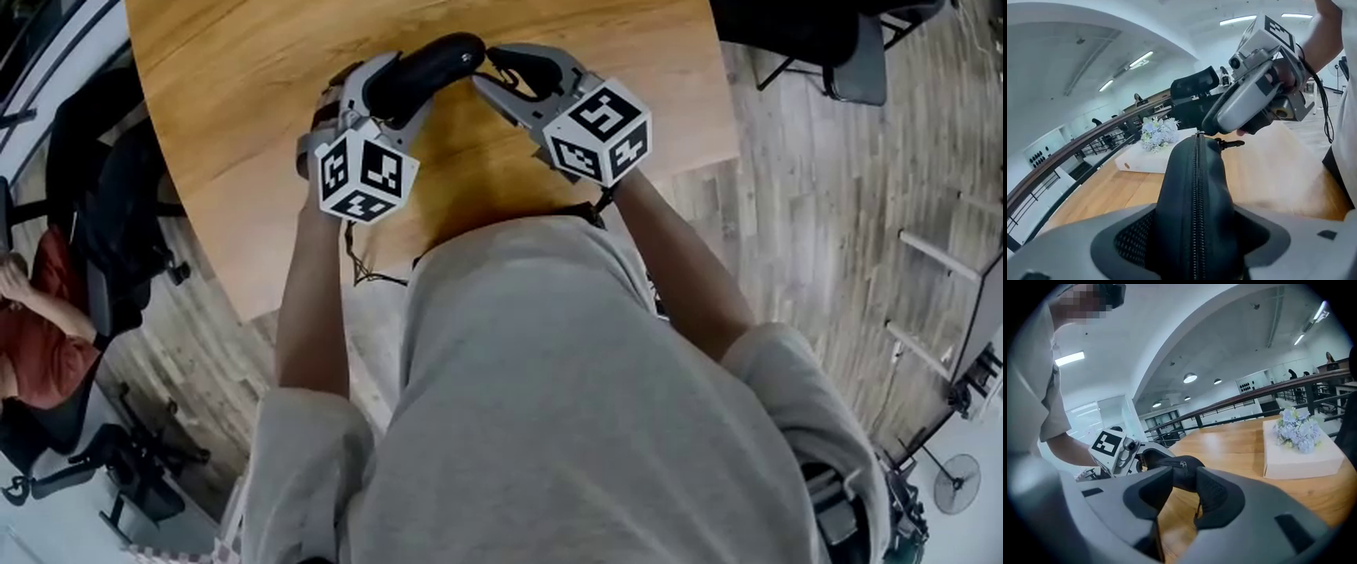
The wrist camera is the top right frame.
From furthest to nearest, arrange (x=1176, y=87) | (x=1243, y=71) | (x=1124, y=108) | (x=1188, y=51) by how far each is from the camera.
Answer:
(x=1124, y=108) → (x=1188, y=51) → (x=1176, y=87) → (x=1243, y=71)

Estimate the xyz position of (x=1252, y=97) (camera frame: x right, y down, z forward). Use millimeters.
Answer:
(72, -46, 104)

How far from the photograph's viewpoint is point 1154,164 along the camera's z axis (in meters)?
0.366

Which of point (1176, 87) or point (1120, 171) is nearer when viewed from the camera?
point (1120, 171)

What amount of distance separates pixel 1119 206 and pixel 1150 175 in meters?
0.144

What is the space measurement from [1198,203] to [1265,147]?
345mm

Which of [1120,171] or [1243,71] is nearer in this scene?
[1243,71]

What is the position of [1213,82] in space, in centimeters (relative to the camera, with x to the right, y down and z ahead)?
(19.1, -36.2, 66.5)

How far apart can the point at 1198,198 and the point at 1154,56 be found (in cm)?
574.9

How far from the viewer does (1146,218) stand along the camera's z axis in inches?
3.18

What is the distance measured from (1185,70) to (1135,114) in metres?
4.209

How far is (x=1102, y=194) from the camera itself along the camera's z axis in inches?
14.40

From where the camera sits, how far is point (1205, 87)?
704 millimetres

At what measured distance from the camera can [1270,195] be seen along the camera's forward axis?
0.572ft

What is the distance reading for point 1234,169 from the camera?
11.13 inches

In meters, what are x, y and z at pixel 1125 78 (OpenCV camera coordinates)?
(-2.752, -2.966, 5.021)

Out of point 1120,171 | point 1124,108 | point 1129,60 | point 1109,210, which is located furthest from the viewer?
point 1124,108

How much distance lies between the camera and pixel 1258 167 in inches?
10.11

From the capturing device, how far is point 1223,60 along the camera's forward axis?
3645mm

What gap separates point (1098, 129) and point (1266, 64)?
986 mm

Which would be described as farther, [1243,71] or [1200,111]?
[1200,111]

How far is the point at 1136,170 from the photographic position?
1.403ft

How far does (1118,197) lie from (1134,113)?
93.8 centimetres
